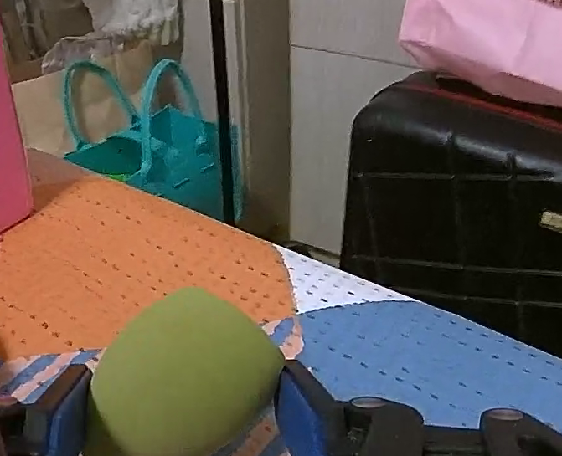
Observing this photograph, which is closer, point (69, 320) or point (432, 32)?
point (69, 320)

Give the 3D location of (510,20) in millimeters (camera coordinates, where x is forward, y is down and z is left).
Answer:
(636, -229, -263)

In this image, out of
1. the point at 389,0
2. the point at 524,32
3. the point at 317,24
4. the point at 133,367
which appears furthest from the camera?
the point at 317,24

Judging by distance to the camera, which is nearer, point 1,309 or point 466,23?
point 1,309

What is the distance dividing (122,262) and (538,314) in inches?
22.53

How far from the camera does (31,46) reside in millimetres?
1364

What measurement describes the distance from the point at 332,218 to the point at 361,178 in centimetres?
34.5

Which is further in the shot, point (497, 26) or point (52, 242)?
point (497, 26)

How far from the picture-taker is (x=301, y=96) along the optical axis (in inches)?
39.11

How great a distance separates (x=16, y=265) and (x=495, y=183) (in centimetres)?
53.7

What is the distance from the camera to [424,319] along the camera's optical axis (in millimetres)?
220

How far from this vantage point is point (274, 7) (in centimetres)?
108.8

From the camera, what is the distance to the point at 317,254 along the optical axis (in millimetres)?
1142

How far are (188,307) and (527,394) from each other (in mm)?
124

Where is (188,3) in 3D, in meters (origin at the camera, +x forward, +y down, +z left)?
(1.147, -0.440, 0.172)

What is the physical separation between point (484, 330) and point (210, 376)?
0.128 m

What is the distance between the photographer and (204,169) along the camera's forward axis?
999mm

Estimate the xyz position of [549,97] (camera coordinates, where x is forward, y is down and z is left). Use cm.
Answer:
(64.3, -14.5, -30.6)

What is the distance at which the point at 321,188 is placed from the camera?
1.064 m

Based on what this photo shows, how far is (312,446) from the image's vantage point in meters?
0.106

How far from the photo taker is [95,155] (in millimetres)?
983

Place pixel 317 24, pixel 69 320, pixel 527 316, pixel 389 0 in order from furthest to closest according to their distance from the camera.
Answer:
pixel 317 24
pixel 389 0
pixel 527 316
pixel 69 320

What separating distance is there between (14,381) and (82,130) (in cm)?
88.7
